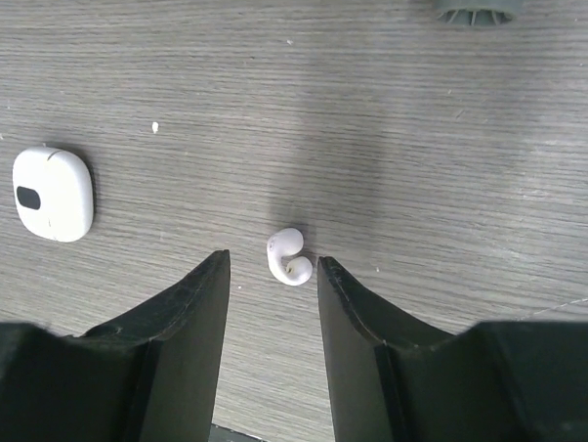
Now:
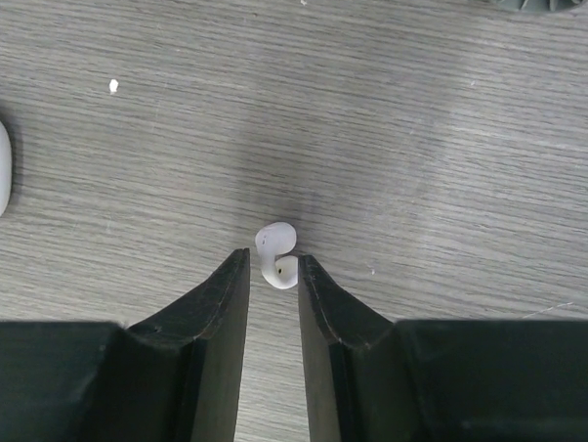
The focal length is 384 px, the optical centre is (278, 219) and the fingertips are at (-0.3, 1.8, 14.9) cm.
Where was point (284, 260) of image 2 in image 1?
[295, 260]
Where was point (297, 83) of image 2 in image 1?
[292, 109]
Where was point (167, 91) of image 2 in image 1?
[193, 127]
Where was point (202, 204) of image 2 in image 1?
[228, 216]
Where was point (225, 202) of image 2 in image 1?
[246, 213]
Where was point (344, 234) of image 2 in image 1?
[347, 236]
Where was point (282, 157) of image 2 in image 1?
[287, 173]
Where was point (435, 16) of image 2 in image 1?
[405, 36]
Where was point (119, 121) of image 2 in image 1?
[162, 154]
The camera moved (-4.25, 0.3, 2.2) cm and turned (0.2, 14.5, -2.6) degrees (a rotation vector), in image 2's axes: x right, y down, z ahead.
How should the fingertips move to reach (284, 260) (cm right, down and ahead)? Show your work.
Same point in image 1: (295, 260)
Lens distortion: small
Corrected for the turn = (295, 260) rotated by (-0.2, -14.5, 2.6) degrees = (195, 261)
Shift in x = 195 - 284 = -89 px
Pixels from centre = 195 - 278 = -83 px
Depth = (focal length × move right - pixels from centre × move ahead) / shift = (384 × (-4.25) - (-83) × 2.2) / (-89) = (-1632 - (-182.6)) / (-89) = -1449.4 / (-89) = 16.3 cm
Right of the camera = (x - centre x) × depth / focal length = (284 - 278) × 16.3 / 384 = 0.3 cm
Down from the camera = (y - centre y) × depth / focal length = (260 - 219) × 16.3 / 384 = 1.7 cm
From the fingertips = (right, down, depth) - fingertips = (0.3, 1.7, 16.3) - (-0.3, 1.8, 14.9) = (0.6, -0.1, 1.4) cm
Between the fingers? maybe
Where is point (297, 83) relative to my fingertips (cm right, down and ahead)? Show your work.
Same point in image 1: (292, 109)
Lens distortion: small
Corrected for the turn = (292, 109) rotated by (-0.2, -14.5, 2.6) degrees = (199, 107)
Shift in x = 199 - 297 = -98 px
Pixels from centre = 199 - 278 = -79 px
Depth = (focal length × move right - pixels from centre × move ahead) / shift = (384 × (-4.25) - (-79) × 2.2) / (-98) = (-1632 - (-173.8)) / (-98) = -1458.2 / (-98) = 14.9 cm
Right of the camera = (x - centre x) × depth / focal length = (297 - 278) × 14.9 / 384 = 0.7 cm
Down from the camera = (y - centre y) × depth / focal length = (83 - 219) × 14.9 / 384 = -5.3 cm
From the fingertips = (right, down, depth) - fingertips = (0.7, -5.3, 14.9) - (-0.3, 1.8, 14.9) = (1.0, -7.1, 0.0) cm
Between the fingers? no
